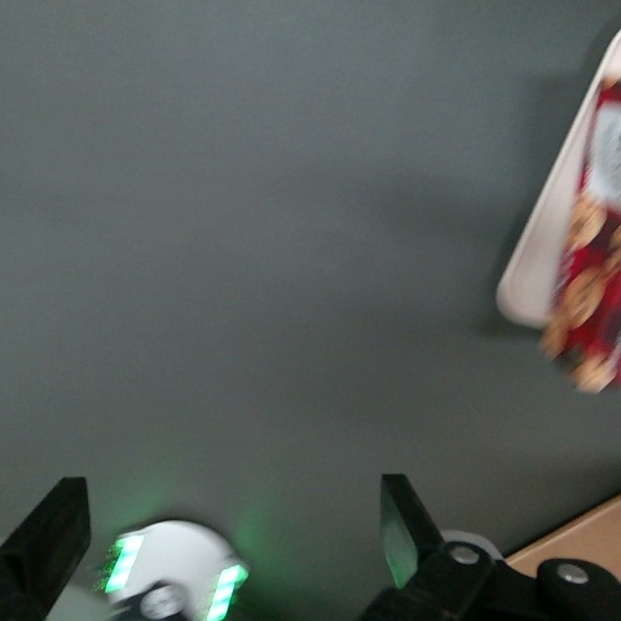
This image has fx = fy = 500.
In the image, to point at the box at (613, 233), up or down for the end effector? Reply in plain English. Looks like up.
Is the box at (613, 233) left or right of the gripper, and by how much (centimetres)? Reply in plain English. Something like 27.3 cm right.
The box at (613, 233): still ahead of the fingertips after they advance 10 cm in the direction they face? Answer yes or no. yes
